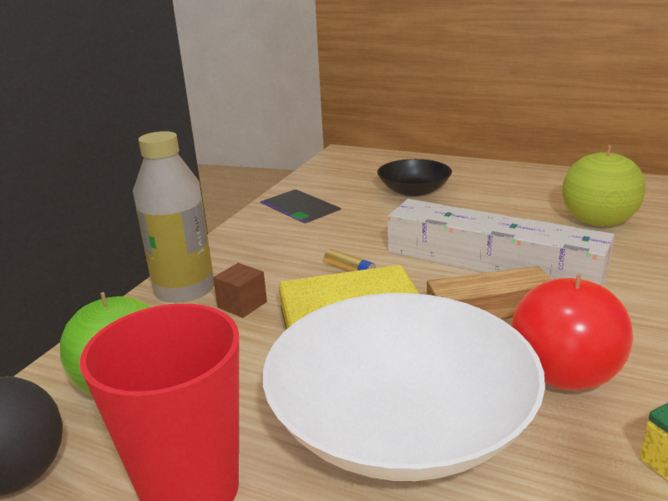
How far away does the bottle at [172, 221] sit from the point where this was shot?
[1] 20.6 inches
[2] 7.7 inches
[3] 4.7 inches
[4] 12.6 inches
1
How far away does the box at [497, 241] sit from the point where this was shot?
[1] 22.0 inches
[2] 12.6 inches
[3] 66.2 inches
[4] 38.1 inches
1
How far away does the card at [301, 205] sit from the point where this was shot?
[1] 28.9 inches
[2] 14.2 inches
1
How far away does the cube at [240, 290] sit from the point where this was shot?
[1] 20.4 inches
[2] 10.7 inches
1
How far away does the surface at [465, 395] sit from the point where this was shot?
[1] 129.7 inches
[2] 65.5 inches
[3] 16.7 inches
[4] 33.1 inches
3
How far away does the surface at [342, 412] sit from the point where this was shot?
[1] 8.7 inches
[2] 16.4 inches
2
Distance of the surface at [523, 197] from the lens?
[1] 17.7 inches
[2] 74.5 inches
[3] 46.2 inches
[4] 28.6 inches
4
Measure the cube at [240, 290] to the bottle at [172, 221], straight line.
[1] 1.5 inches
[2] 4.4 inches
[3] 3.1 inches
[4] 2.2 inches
3
